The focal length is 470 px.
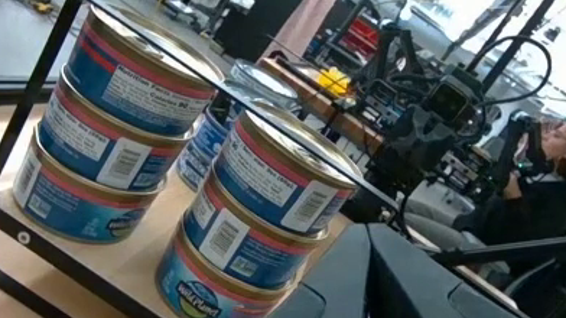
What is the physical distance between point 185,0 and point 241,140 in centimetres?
517.0

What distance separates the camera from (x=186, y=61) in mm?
266

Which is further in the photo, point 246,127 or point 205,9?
point 205,9

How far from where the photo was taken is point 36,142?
0.873 feet

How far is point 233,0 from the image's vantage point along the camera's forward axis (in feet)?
16.186

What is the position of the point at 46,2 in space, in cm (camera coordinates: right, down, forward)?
(-200.5, -133.8, 420.7)

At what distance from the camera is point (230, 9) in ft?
16.234

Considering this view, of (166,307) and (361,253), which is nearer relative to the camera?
(361,253)

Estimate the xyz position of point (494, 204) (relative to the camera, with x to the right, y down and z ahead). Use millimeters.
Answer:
(957, 205, 2031)

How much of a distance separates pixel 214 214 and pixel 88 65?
0.098m

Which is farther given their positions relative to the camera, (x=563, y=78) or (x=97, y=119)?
(x=563, y=78)

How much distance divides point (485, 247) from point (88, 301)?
64.3cm

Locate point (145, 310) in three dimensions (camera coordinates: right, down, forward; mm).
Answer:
(-76, 84, 266)

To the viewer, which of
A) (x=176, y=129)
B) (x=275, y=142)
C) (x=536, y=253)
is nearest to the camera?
(x=275, y=142)

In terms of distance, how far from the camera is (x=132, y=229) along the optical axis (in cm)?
30.5

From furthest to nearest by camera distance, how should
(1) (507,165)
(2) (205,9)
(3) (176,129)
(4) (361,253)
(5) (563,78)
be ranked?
(2) (205,9)
(5) (563,78)
(1) (507,165)
(3) (176,129)
(4) (361,253)

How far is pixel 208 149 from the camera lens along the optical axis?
42.4 centimetres

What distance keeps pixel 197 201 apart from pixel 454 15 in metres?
4.610

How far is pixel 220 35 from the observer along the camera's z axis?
5.072 meters

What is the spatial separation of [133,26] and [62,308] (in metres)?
0.174

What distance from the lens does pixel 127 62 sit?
0.803 ft

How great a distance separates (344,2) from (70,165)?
4.722 metres

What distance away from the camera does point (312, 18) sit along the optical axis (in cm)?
473.0
